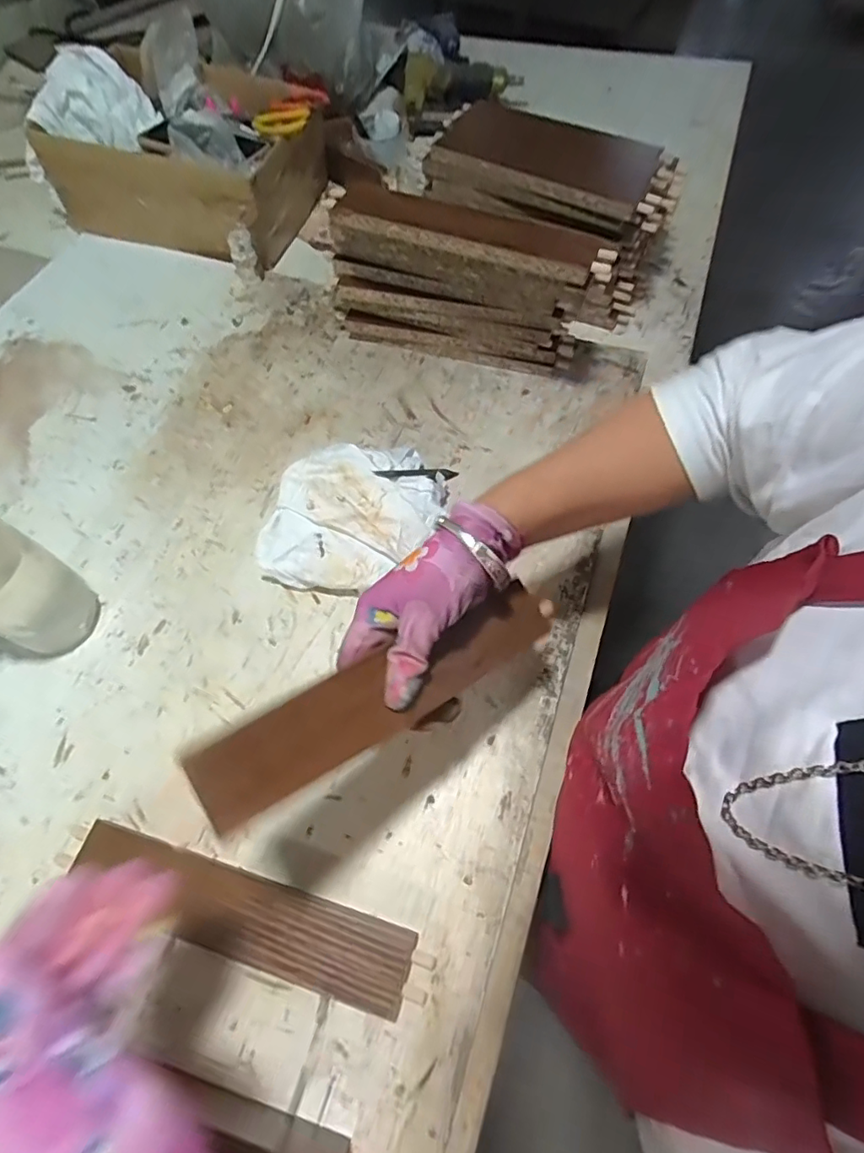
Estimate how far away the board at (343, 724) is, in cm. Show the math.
Edge pixels: (196, 799), (553, 609)
Actual size: about 25.2 cm
Size in pixels = sqrt((553 - 196)^2 + (799 - 609)^2) = 404 px
Focal length: about 550 px
Depth = focal length * actual size / size in pixels = 550 * 25.2 / 404 = 34.3 cm
